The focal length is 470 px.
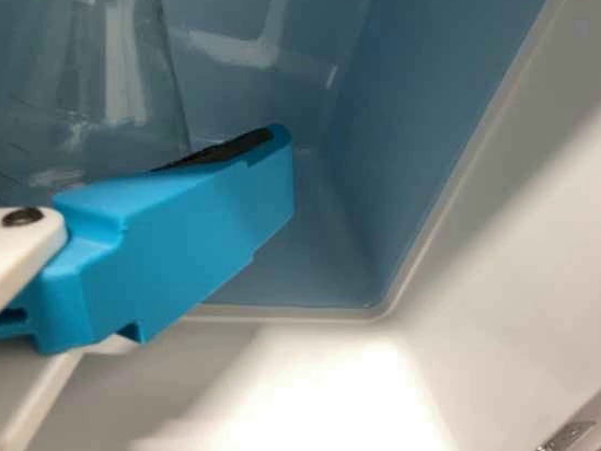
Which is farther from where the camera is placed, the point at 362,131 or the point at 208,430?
the point at 362,131

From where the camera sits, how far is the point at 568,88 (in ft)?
0.424

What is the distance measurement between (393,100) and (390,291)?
0.085 meters

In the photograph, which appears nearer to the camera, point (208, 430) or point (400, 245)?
point (208, 430)

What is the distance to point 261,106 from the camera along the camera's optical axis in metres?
0.269

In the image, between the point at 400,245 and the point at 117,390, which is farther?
the point at 400,245

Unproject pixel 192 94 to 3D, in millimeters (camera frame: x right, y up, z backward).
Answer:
(-58, 70, -255)

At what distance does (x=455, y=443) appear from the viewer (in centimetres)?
16.2

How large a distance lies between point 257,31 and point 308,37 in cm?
2.7

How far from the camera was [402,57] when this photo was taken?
20.7 cm

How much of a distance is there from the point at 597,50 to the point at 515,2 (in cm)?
3.7

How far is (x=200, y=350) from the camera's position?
0.171 meters

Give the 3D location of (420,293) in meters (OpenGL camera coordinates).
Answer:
(0.047, -0.026, -0.185)

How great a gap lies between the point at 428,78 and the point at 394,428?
0.132 m

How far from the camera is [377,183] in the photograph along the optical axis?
219 mm

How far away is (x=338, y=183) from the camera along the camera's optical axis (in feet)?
0.840

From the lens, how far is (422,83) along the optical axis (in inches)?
7.58

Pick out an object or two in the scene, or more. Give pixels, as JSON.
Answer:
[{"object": "clear glass conical flask", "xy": [81, 93]}]
